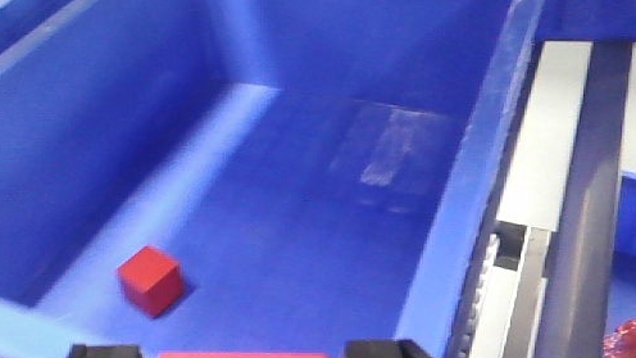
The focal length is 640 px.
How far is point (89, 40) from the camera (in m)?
0.532
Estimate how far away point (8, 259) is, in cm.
50.0
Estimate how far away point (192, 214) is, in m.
0.576
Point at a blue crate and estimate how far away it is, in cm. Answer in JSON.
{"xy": [275, 105], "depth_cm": 68.6}
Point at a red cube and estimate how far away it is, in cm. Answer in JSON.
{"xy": [150, 275], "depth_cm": 48.1}
